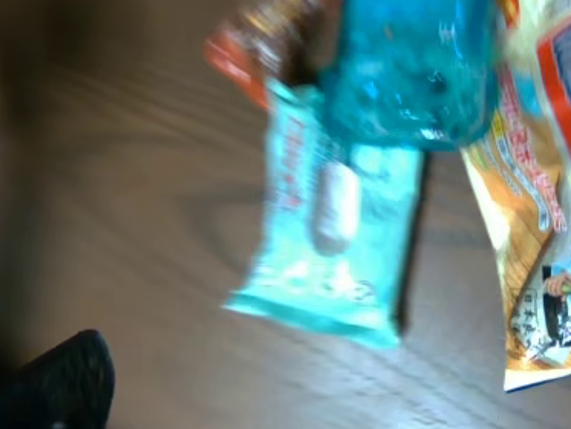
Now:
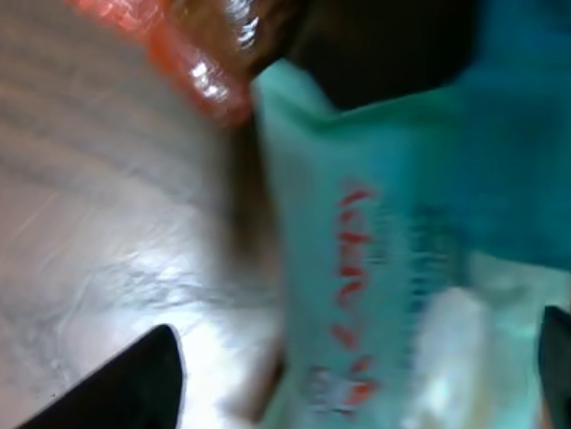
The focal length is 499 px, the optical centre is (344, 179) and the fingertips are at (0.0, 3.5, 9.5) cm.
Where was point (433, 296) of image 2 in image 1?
[329, 164]
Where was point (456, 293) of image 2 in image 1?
[340, 165]
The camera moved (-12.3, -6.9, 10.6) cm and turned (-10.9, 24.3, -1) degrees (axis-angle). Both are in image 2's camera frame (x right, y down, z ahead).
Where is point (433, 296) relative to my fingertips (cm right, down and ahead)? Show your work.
In image 1: (329, 164)
Lens distortion: small
With the camera's turn undone = (329, 164) rotated by (10.9, -24.3, 1) degrees = (97, 56)
Disparity in x = 97 - 433 = -336 px
Pixels from centre = 97 - 344 = -247 px
Depth = (focal length · move right - pixels from centre · move ahead) / disparity = (499 · (-12.3) - (-247) · 10.6) / (-336) = (-6137.7 - (-2618.2)) / (-336) = -3519.5 / (-336) = 10.5 cm
Right of the camera = (x - centre x) · depth / focal length = (433 - 344) · 10.5 / 499 = 1.9 cm
Down from the camera = (y - centre y) · depth / focal length = (296 - 179) · 10.5 / 499 = 2.5 cm
Offset = (right, down, depth) - fingertips = (1.9, 2.5, 10.5) - (0.0, 3.5, 9.5) = (1.9, -1.0, 1.0) cm
Between the fingers? maybe
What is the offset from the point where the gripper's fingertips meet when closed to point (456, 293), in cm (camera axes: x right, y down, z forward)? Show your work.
In image 1: (340, 165)
Lens distortion: small
With the camera's turn undone = (340, 165) rotated by (10.9, -24.3, 1) degrees = (111, 58)
Disparity in x = 111 - 456 = -345 px
Pixels from centre = 111 - 344 = -233 px
Depth = (focal length · move right - pixels from centre · move ahead) / disparity = (499 · (-12.3) - (-233) · 10.6) / (-345) = (-6137.7 - (-2469.8)) / (-345) = -3667.9 / (-345) = 10.6 cm
Right of the camera = (x - centre x) · depth / focal length = (456 - 344) · 10.6 / 499 = 2.4 cm
Down from the camera = (y - centre y) · depth / focal length = (293 - 179) · 10.6 / 499 = 2.4 cm
Offset = (right, down, depth) - fingertips = (2.4, 2.4, 10.6) - (0.0, 3.5, 9.5) = (2.4, -1.1, 1.1) cm
Between the fingers? maybe
